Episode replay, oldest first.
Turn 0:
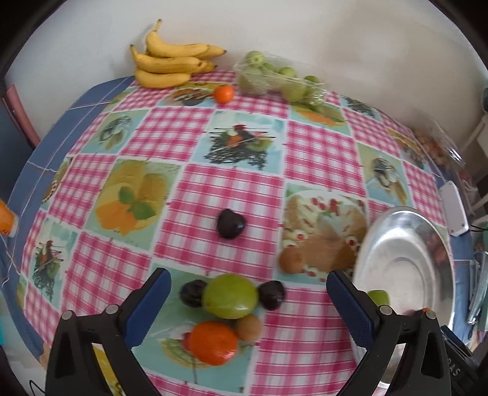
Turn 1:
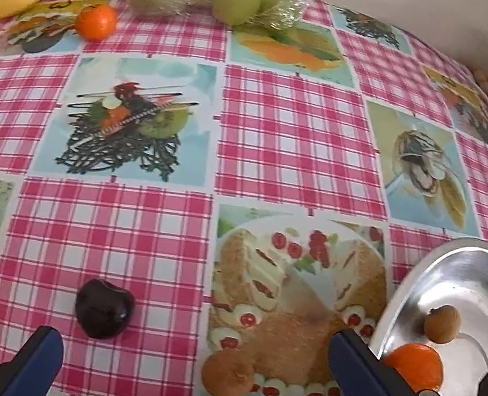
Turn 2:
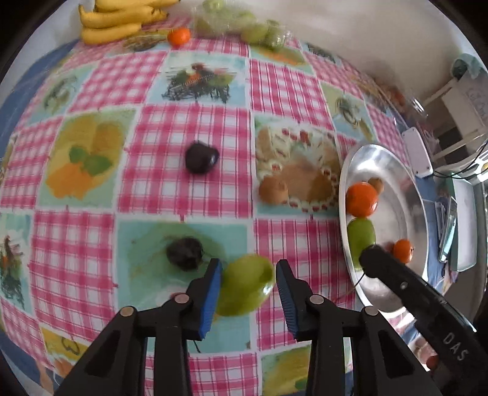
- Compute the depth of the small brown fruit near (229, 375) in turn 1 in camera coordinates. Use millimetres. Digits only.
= 126
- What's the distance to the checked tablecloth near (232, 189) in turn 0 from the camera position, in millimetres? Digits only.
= 213
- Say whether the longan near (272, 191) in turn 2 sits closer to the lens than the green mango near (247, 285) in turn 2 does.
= No.
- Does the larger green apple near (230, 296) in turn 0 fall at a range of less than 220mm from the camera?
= Yes.
